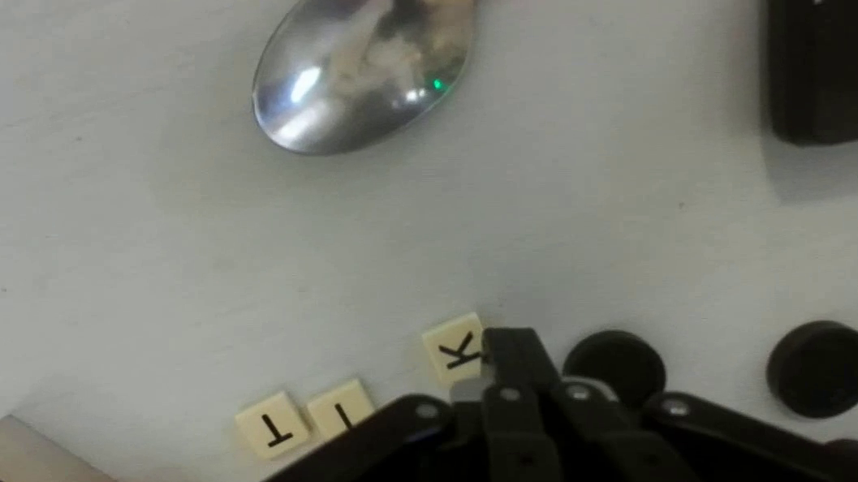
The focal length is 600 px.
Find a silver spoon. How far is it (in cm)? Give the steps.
Position in the image: (361, 76)
Edges: (254, 77), (459, 77)
Span in pixels = 459 - 254 = 205 px
Actual span ≈ 5.1 cm
Distance = focal length · actual span / span in pixels = 600 · 5.1 / 205 = 14.9 cm
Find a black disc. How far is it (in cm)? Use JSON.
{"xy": [619, 366], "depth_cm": 18.5}
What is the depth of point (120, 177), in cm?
17.1
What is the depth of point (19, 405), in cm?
19.2
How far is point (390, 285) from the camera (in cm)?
18.2
